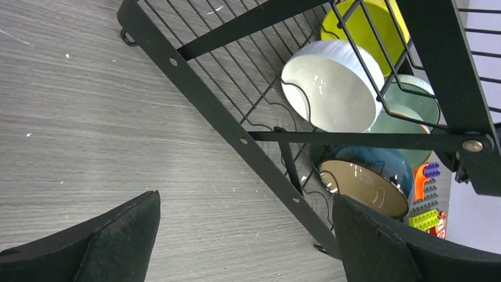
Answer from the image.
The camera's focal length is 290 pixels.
In the pointing direction, the distance still to close between the jaws and the lime-yellow bowl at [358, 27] is 28.9 centimeters.
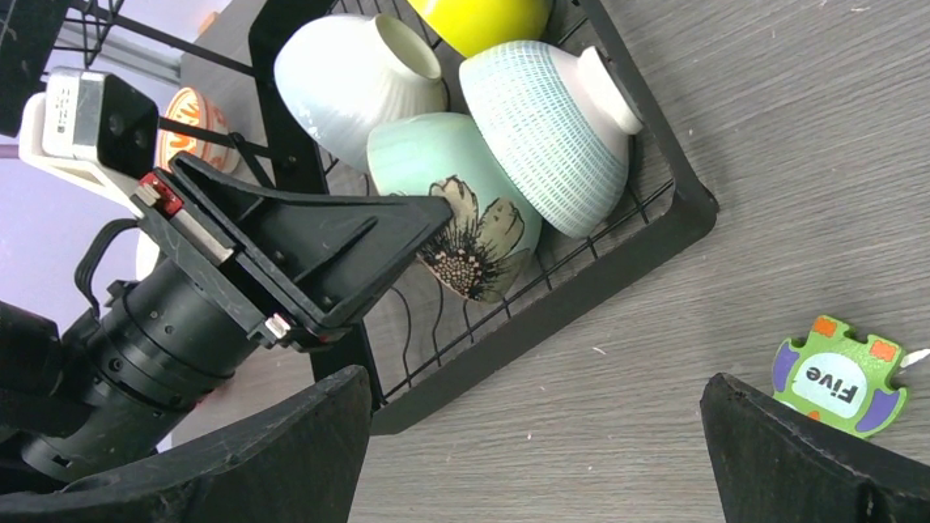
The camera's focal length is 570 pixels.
In the pointing direction, the distance still to close between the jaws and the lime-yellow bowl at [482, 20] is 24.5 centimeters.
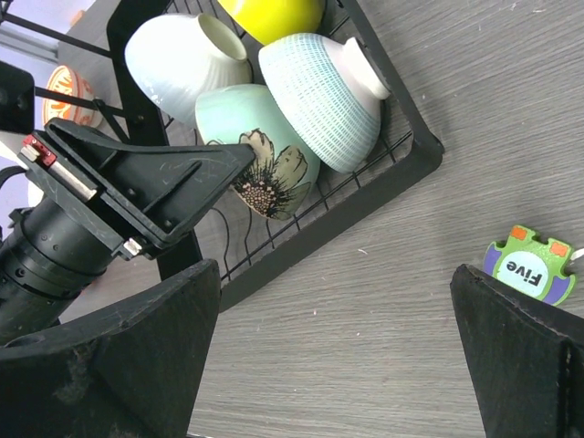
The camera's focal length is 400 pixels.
In the pointing direction, the distance still to close between the jaws and the lime-yellow bowl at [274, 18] is 23.8 centimeters.
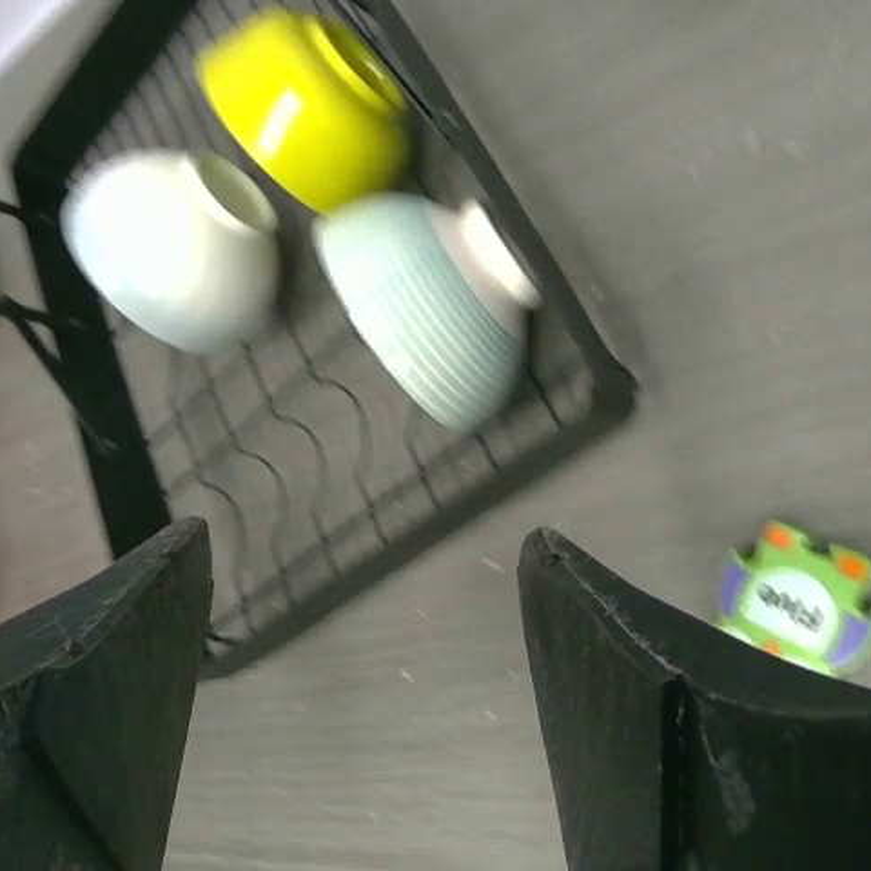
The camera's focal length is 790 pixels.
In the pointing direction, the distance still to close between the jaws and the lime-yellow bowl at [305, 95] is 25.4 centimeters.
